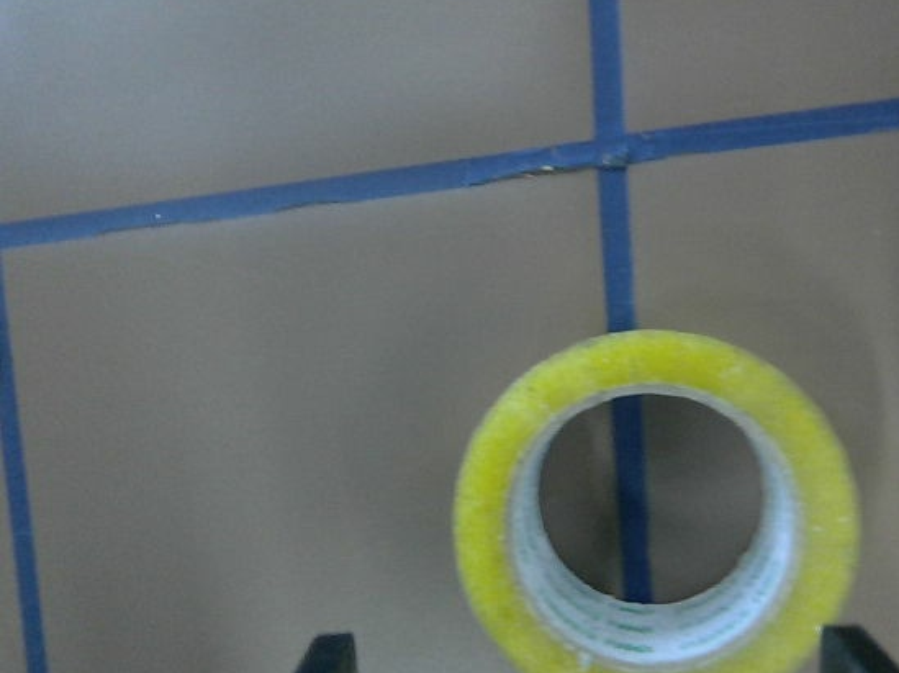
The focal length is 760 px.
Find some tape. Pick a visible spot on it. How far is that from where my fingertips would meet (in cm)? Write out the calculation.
Where the fingertips would meet: pixel (585, 651), depth ≈ 16.0 cm
Tape: pixel (693, 659), depth ≈ 21.1 cm
Ahead = object depth − fingertip depth = 21.1 − 16.0 = 5.1 cm
Right of the fingertips ≈ 3.4 cm
Down from the fingertips ≈ 2.2 cm
Total distance = √(ahead² + right² + down²) = √(5.1² + 3.4² + 2.2²) = 6.5 cm
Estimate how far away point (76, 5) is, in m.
0.272
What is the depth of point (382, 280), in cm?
26.2
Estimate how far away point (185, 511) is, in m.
0.278
